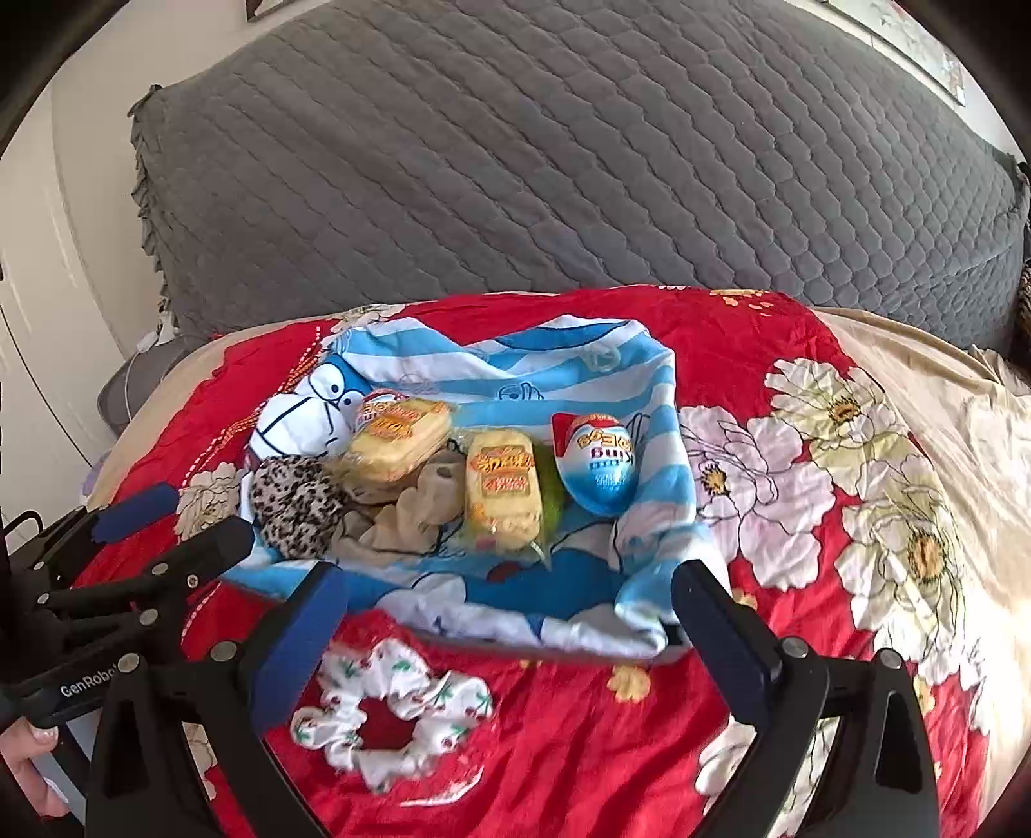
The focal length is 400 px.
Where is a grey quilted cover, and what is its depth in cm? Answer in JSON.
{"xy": [381, 149], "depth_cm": 40.3}
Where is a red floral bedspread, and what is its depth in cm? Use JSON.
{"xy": [821, 501], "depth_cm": 20.8}
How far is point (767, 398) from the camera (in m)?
0.28
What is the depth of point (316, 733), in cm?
14.0
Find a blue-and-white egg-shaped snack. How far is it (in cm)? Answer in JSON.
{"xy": [596, 457], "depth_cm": 21.6}
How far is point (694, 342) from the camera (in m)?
0.34
